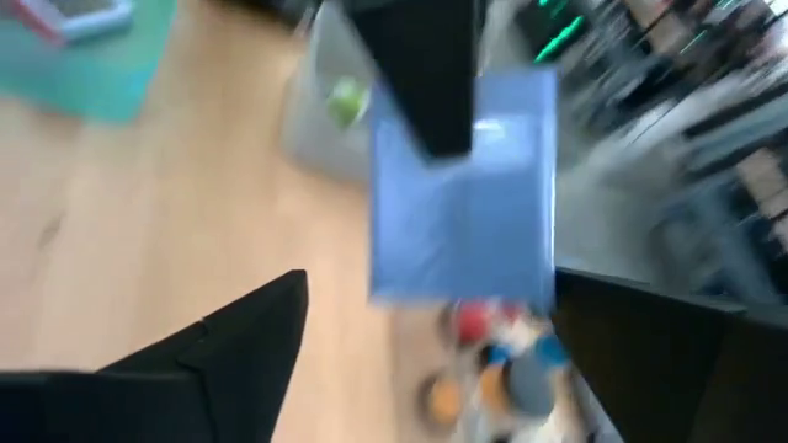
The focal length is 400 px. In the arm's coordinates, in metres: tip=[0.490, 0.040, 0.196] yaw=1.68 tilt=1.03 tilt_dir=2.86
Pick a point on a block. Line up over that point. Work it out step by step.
Block: at (462, 196)
Spot straight below the gripper: (431, 287)
Error right in the image ≈ -0.006 m, after correcting for the viewing angle (in raw pixels, the point is right of the landing spot)
Error up in the image ≈ 0.016 m
Image right, in the arm's axes = (cos(yaw), sin(yaw)) = (cos(1.68), sin(1.68)) = (-0.109, 0.994)
Image up, in the arm's axes = (-sin(yaw), cos(yaw)) = (-0.994, -0.109)
Move = error right * image right + error up * image up = -0.006 * (-0.109, 0.994) + 0.016 * (-0.994, -0.109) = (-0.015, -0.008) m
New position = tip + move = (0.490, 0.040) + (-0.015, -0.008) = (0.475, 0.032) m
Distance to move = sqrt((-0.015)^2 + (-0.008)^2) = 0.017 m
Lined up before the move (within 0.02 m)? 0.017 < 0.02, so yes
